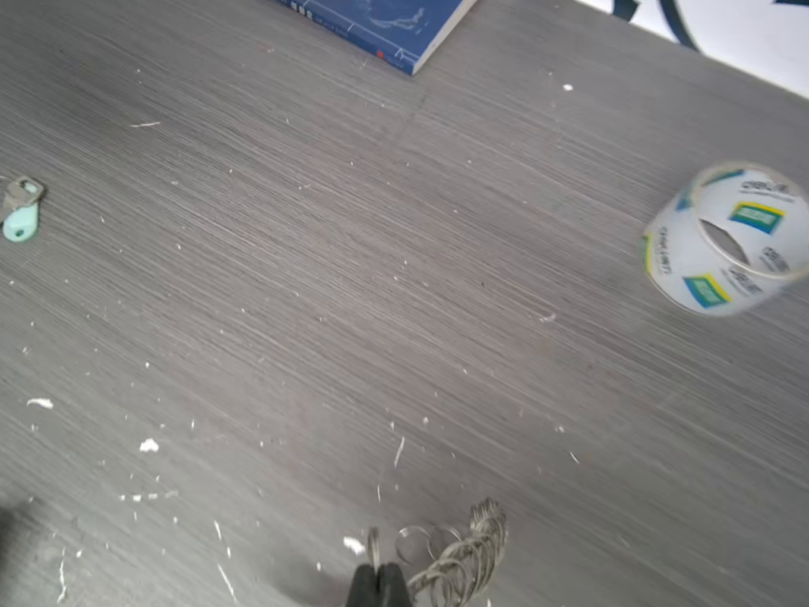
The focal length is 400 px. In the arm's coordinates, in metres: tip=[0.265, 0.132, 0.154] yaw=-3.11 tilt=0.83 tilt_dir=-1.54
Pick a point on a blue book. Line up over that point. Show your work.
Blue book: at (397, 26)
Spot straight below the gripper: (374, 547)
Gap right in the picture ≈ 0.023 m
Gap up in the picture ≈ 0.388 m
Picture right, in the arm's axes = (cos(yaw), sin(yaw)) = (cos(-3.11), sin(-3.11)) = (-1.000, -0.032)
Picture up, in the arm's axes = (-sin(yaw), cos(yaw)) = (0.032, -1.000)
Move = gap right × picture right + gap up × picture up = 0.023 × (-1.000, -0.032) + 0.388 × (0.032, -1.000) = (-0.011, -0.389) m
New position = tip + move = (0.265, 0.132) + (-0.011, -0.389) = (0.254, -0.257) m
Distance to move = √((-0.011)² + (-0.389)²) = 0.389 m
Lined up already (within 0.02 m)? 0.389 ≥ 0.02, so no
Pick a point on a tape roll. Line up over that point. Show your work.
Tape roll: at (738, 236)
Spot straight below the gripper: (374, 547)
Gap right in the picture ≈ 0.274 m
Gap up in the picture ≈ 0.195 m
Picture right, in the arm's axes = (cos(yaw), sin(yaw)) = (cos(-3.11), sin(-3.11)) = (-1.000, -0.032)
Picture up, in the arm's axes = (-sin(yaw), cos(yaw)) = (0.032, -1.000)
Move = gap right × picture right + gap up × picture up = 0.274 × (-1.000, -0.032) + 0.195 × (0.032, -1.000) = (-0.268, -0.204) m
New position = tip + move = (0.265, 0.132) + (-0.268, -0.204) = (-0.003, -0.072) m
Distance to move = √((-0.268)² + (-0.204)²) = 0.337 m
Lined up already (within 0.02 m)? 0.337 ≥ 0.02, so no
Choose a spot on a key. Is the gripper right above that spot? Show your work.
Key: at (25, 189)
Spot straight below the gripper: (374, 547)
Gap right in the picture ≈ -0.258 m
Gap up in the picture ≈ 0.231 m
Picture right, in the arm's axes = (cos(yaw), sin(yaw)) = (cos(-3.11), sin(-3.11)) = (-1.000, -0.032)
Picture up, in the arm's axes = (-sin(yaw), cos(yaw)) = (0.032, -1.000)
Move = gap right × picture right + gap up × picture up = -0.258 × (-1.000, -0.032) + 0.231 × (0.032, -1.000) = (0.265, -0.223) m
New position = tip + move = (0.265, 0.132) + (0.265, -0.223) = (0.530, -0.091) m
Distance to move = √(0.265² + (-0.223)²) = 0.346 m
Lined up (within 0.02 m)? 0.346 ≥ 0.02, so no
